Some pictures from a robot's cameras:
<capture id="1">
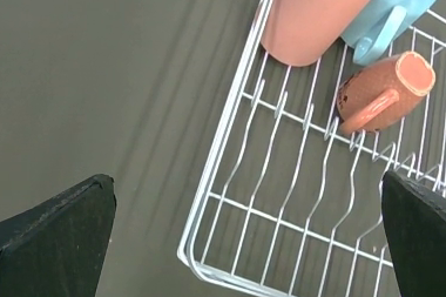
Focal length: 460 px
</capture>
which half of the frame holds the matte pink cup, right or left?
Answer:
Right
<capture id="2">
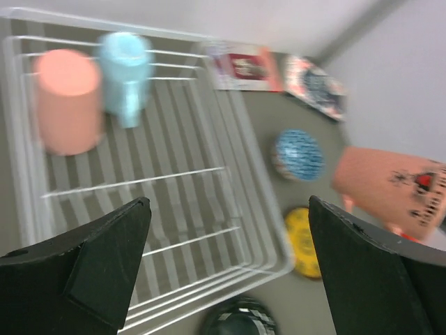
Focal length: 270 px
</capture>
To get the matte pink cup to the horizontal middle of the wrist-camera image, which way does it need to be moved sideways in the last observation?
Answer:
Right
